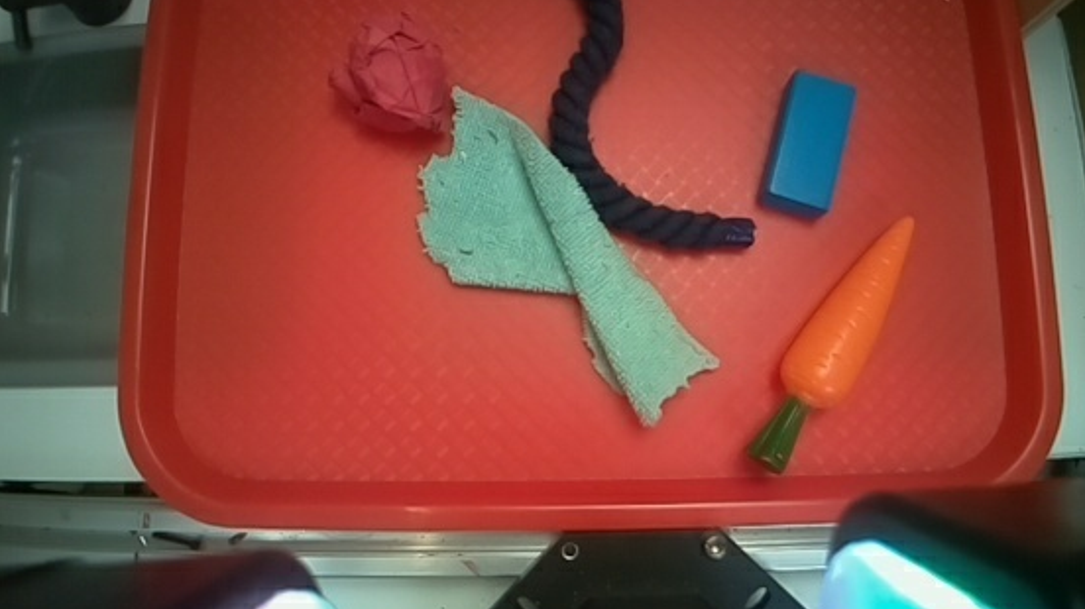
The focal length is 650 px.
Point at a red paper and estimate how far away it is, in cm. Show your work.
Location: (394, 71)
Endpoints: (356, 39), (444, 132)
Size in pixels = √((444 − 356)² + (132 − 39)²) = 128 px
Actual size ≈ 5.0 cm
Depth = focal length × actual size ÷ size in pixels = 650 × 5.0 ÷ 128 = 25.4 cm
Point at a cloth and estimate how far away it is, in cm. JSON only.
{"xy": [555, 254], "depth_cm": 27.8}
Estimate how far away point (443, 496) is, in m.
0.267
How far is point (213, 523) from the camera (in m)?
0.263
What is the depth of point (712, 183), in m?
0.289
